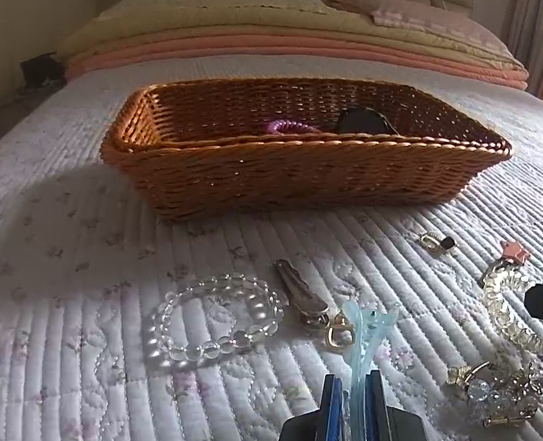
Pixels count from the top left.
The depth of the surface at (108,72) is 86.4 centimeters.
The depth of the surface at (527,147) is 47.6 centimeters.
The depth of the surface at (422,86) is 80.9 centimeters.
The depth of the surface at (286,392) is 13.8 centimeters.
The depth of the surface at (235,440) is 12.0 centimeters.
The depth of the surface at (234,429) is 12.4 centimeters.
